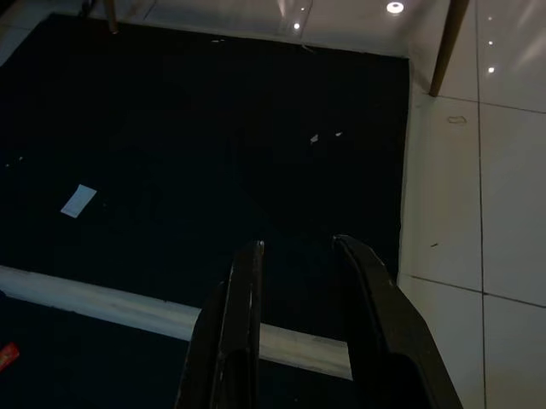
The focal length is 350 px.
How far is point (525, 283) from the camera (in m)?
0.796
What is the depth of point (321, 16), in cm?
123.5
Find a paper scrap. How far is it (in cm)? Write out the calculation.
Location: (84, 193)
Opposite edges: (68, 215), (88, 187)
Size in the image = sqrt((88 - 68)**2 + (215 - 187)**2) = 34 px
True size ~ 8.7 cm
Distance from the camera = focal length * true size / size in the image = 350 * 8.7 / 34 = 89.6 cm
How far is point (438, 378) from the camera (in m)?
0.063
